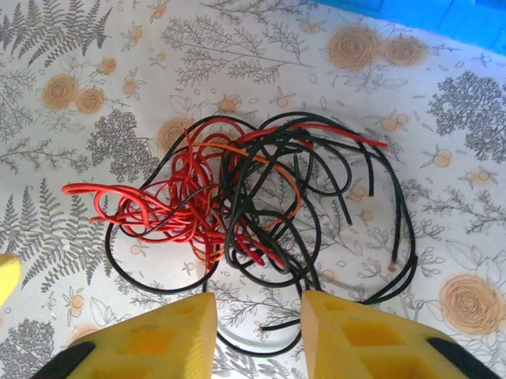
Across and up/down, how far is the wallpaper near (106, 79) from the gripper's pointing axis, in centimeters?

left 14.9 centimeters, up 4.2 centimeters

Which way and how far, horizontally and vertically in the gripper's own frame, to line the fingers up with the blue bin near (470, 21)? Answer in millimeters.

right 149 millimeters, up 88 millimeters

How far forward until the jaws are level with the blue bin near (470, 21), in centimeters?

17.0 centimeters

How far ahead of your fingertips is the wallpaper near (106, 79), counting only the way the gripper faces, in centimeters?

25.7 centimeters

